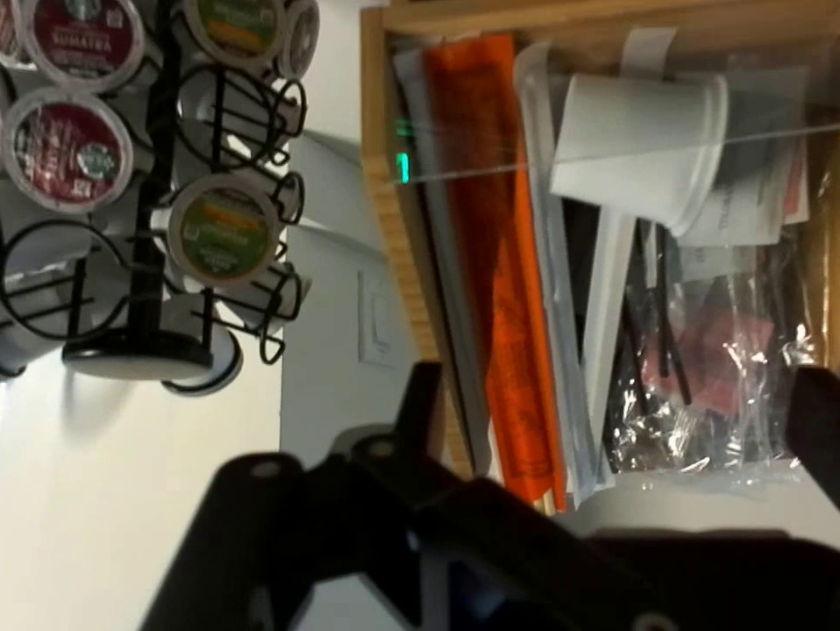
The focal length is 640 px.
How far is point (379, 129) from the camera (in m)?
0.18
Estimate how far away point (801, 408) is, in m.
0.15
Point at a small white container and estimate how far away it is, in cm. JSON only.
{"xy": [89, 41], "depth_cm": 28.4}
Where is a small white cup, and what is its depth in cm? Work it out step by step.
Location: (639, 149)
Opposite edges: (562, 126), (719, 159)
Apparent size = sqrt((719 - 562)**2 + (159 - 126)**2) = 160 px
Actual size ~ 4.5 cm
Distance = focal length * actual size / apparent size = 640 * 4.5 / 160 = 18.0 cm
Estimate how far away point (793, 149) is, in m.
0.23
